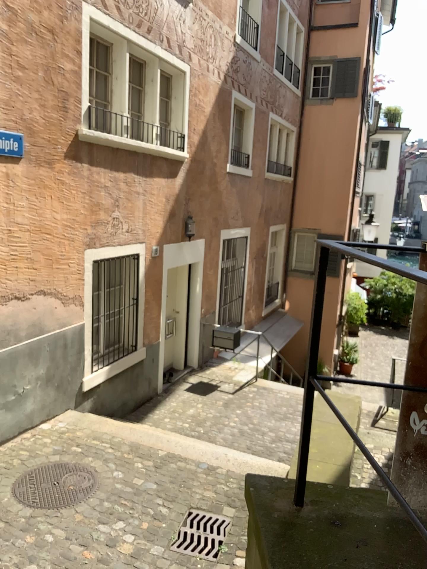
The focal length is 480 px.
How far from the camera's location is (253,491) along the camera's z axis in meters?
1.67

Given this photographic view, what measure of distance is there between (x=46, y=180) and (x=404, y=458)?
4290 millimetres

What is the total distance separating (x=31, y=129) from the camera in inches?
179

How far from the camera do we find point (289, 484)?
1.71 metres

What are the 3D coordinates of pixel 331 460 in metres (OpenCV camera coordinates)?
(1.00, 1.51, 4.05)

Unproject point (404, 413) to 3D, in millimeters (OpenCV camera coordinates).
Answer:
(637, 437, 1590)

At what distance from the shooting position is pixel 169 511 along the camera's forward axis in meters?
3.87

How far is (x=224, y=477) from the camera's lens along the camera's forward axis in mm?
4398

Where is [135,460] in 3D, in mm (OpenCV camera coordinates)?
(-768, 1730, 4637)

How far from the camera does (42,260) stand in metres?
4.90

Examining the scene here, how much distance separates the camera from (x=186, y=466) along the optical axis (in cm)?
455

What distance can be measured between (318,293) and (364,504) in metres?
0.77

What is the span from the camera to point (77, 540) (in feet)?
11.3

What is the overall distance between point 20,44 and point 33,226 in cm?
165

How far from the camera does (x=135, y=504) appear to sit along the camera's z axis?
3.95 meters
